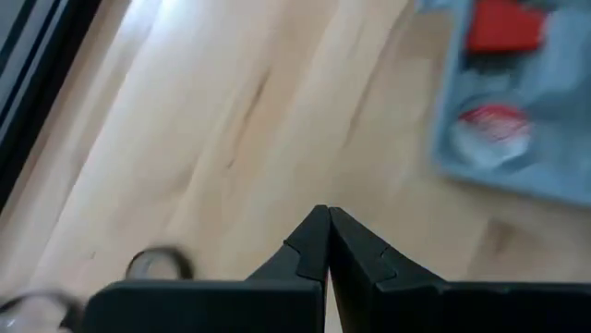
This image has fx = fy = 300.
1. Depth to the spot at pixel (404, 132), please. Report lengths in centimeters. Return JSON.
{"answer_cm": 17.3}
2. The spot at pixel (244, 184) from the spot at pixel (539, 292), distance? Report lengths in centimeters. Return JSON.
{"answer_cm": 17.0}
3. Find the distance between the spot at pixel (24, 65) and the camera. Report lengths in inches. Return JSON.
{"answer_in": 8.8}
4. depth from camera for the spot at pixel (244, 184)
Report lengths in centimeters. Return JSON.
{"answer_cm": 19.2}
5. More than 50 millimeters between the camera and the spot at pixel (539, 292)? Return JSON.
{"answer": false}
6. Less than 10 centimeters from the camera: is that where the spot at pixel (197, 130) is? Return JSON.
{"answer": false}
